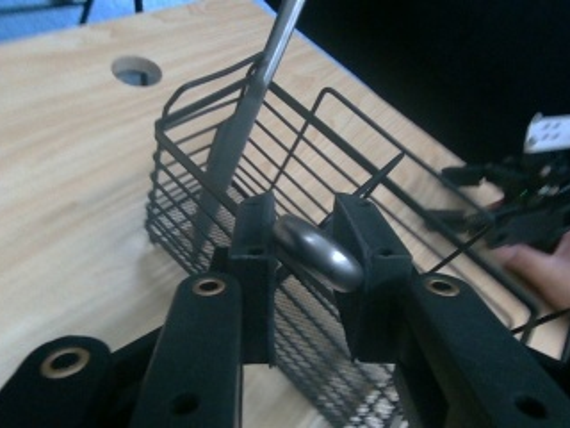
**Question:** Depth estimate for the spot at <358, 47>, please. Tell me briefly.
**Answer:** The distance between the lens and the spot at <358, 47> is 1395 mm.

**Question:** Locate a utensil with one point. (Use 'None' if it's out of view.)
**Answer:** <317, 255>

**Question:** Guess how far the spot at <88, 98> is from the lens. Tell me briefly.
**Answer:** The depth of the spot at <88, 98> is 346 mm.

